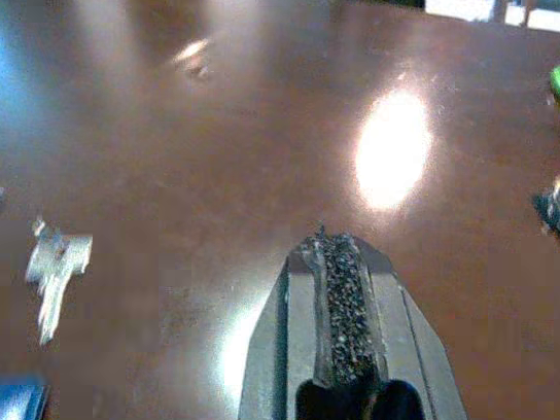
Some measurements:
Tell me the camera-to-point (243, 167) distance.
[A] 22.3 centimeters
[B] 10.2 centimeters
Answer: A
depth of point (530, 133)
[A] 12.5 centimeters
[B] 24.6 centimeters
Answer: B
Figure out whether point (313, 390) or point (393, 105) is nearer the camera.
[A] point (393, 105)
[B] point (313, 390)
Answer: B
